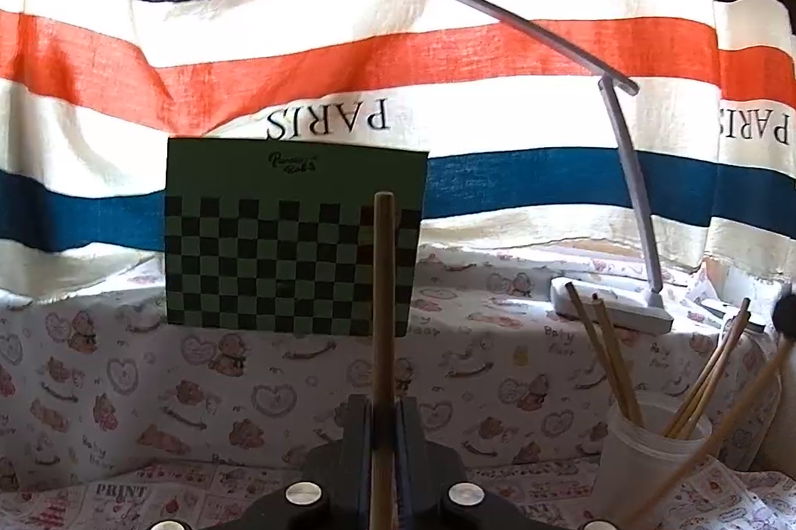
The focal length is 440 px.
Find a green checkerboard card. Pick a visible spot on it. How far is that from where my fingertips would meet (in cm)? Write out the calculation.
Where the fingertips would meet: pixel (375, 409), depth ≈ 13.1 cm
Green checkerboard card: pixel (269, 226), depth ≈ 27.7 cm
Ahead = object depth - fingertip depth = 27.7 - 13.1 = 14.6 cm
Right of the fingertips ≈ -6.9 cm
Down from the fingertips ≈ -8.0 cm
Distance = √(ahead² + right² + down²) = √(14.6² + (-6.9)² + (-8.0)²) = 18.0 cm
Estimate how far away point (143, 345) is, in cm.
31.1
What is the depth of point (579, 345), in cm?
36.6
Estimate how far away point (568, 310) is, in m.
0.39
